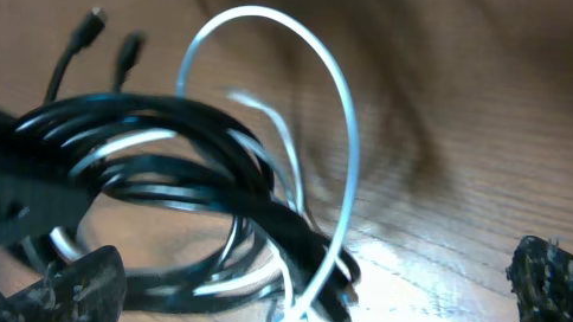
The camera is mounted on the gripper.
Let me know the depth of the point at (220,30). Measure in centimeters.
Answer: 24.9 centimeters from the camera.
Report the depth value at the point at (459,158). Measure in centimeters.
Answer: Approximately 18.3 centimeters.
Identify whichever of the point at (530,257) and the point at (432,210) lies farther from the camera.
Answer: It would be the point at (432,210).
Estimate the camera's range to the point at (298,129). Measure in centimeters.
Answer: The point at (298,129) sits about 22.5 centimeters away.
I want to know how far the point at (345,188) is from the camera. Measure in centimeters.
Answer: I'd estimate 21.2 centimeters.
